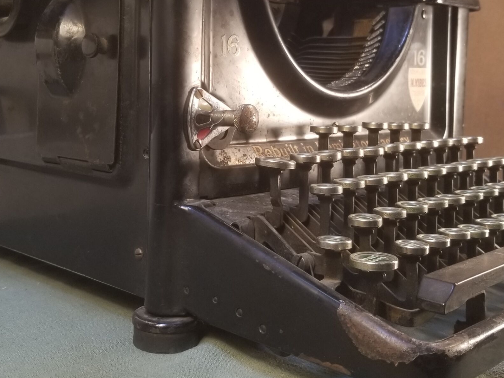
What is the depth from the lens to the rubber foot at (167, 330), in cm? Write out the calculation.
Opposite edges: (132, 321), (202, 335)
Real size across the line of sight ≈ 3.7 cm
Apparent size = √((202 - 132)² + (335 - 321)²) = 71 px
Focal length ≈ 690 px
Depth = focal length × real size / apparent size = 690 × 3.7 / 71 = 36.0 cm
